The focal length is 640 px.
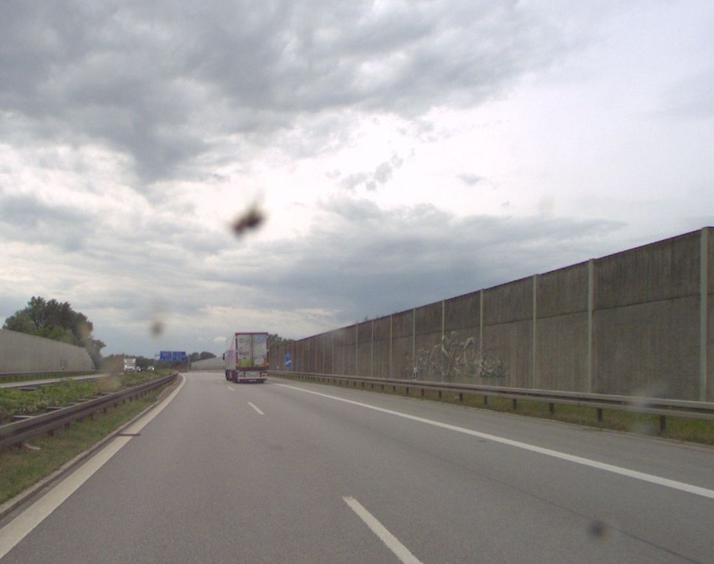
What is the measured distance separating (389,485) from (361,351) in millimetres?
36916

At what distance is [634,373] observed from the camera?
17.7 m

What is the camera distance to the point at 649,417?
1589cm

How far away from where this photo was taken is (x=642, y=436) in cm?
1391

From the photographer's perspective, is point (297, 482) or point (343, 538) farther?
point (297, 482)

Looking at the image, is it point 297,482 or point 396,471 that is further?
point 396,471

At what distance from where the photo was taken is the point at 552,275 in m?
21.9

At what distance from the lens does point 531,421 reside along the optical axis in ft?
55.3

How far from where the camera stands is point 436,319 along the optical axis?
31296 millimetres

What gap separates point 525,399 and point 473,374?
8.64 meters

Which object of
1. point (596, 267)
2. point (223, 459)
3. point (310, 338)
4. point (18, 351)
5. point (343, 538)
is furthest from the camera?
point (310, 338)

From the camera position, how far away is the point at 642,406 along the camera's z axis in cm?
1389

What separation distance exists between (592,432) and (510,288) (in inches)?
417

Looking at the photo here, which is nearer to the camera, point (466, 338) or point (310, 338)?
point (466, 338)

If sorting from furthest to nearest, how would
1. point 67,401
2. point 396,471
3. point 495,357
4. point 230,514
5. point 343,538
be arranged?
point 495,357, point 67,401, point 396,471, point 230,514, point 343,538

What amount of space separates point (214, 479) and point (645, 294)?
13.0 metres

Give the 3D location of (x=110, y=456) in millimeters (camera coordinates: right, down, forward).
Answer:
(-4158, 2875, 9914)

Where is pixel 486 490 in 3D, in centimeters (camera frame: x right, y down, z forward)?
(142, 241, 773)

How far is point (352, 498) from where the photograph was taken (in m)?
7.07

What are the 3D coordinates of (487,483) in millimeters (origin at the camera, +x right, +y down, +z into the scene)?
(1501, 2445, 8121)

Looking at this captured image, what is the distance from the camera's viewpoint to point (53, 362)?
7196cm

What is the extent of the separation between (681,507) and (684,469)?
2.74 metres

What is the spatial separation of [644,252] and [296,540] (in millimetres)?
14669
